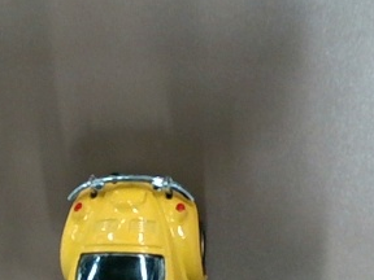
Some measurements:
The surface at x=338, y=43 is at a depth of 0.151 m.
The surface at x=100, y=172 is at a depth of 0.169 m.
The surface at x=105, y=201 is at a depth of 0.149 m.
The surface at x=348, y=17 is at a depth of 0.149 m.
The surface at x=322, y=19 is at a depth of 0.150 m.
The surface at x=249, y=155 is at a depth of 0.162 m.
